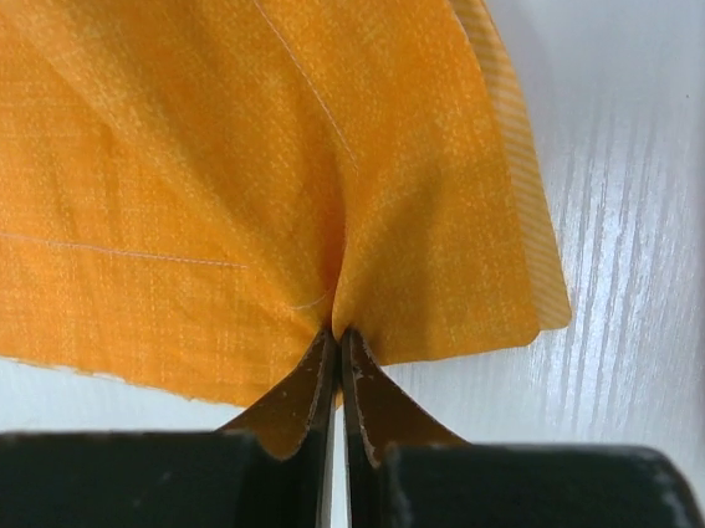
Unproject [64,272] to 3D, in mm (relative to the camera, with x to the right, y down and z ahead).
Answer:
(-94, 3, 157)

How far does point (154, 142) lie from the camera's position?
0.130 metres

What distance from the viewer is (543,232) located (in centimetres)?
12.8

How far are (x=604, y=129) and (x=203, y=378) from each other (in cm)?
14.0

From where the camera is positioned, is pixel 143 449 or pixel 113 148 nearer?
pixel 143 449

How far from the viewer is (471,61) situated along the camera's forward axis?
0.114 meters

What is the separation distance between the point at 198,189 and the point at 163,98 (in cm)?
2.5

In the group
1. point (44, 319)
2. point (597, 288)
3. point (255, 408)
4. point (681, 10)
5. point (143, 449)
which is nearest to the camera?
point (143, 449)

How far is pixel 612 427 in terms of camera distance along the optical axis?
0.475 ft

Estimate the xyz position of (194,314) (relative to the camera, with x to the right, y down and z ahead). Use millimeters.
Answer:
(-50, 16, 154)

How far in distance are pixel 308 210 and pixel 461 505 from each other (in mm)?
111

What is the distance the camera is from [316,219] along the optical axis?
5.40 inches

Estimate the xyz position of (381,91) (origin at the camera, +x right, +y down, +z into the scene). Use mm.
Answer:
(7, -44, 123)

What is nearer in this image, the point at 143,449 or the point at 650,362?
the point at 143,449

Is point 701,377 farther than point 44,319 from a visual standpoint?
No

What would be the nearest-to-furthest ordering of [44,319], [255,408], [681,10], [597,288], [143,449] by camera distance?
1. [143,449]
2. [255,408]
3. [681,10]
4. [597,288]
5. [44,319]

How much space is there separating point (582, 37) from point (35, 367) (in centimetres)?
20.5

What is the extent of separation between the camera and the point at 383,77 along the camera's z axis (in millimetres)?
122

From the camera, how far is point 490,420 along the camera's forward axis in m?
0.151

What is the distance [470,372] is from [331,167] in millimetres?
73

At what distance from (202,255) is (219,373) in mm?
40

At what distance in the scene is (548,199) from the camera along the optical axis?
128 millimetres

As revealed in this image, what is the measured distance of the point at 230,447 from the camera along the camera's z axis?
0.109 feet
